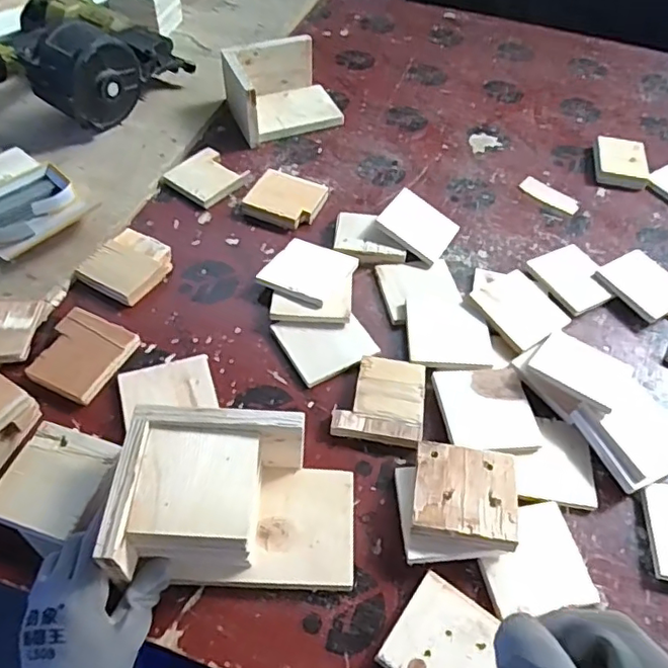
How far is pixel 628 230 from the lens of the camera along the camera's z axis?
78.6 centimetres

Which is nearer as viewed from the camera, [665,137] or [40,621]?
[40,621]

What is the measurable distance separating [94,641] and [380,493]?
26.1 cm

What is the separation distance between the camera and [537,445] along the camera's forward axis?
22.57 inches

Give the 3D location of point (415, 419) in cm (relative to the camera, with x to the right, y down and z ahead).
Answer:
(8.1, 8.5, 57.7)

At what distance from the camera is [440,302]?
2.213 ft

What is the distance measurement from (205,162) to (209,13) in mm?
426

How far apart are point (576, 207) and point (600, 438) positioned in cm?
37.4

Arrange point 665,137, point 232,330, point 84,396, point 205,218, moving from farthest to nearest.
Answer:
point 665,137
point 205,218
point 232,330
point 84,396

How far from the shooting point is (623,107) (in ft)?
3.08

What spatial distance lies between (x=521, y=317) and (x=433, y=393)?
14.9cm

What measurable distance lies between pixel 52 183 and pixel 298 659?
625 millimetres

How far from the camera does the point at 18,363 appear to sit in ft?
1.98

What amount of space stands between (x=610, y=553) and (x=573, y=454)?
9.3 centimetres

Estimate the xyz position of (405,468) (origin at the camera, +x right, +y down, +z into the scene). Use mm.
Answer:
(68, 128, 554)

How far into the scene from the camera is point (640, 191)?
0.83 m

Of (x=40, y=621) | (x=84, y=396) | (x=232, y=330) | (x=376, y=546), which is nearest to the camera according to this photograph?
(x=40, y=621)

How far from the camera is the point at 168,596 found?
1.570 ft

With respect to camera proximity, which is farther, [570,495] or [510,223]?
[510,223]

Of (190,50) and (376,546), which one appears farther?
(190,50)

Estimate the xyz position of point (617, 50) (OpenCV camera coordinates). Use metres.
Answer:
(0.510, -0.510, 1.046)

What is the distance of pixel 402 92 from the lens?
951mm

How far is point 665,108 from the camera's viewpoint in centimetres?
95.1
